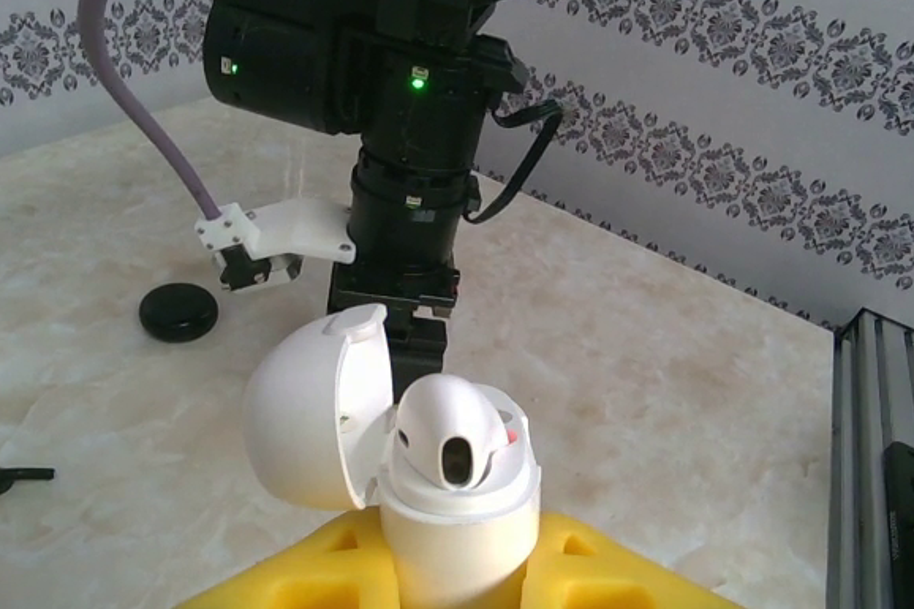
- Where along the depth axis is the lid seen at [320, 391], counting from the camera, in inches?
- 3 inches
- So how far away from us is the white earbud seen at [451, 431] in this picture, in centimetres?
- 7 centimetres
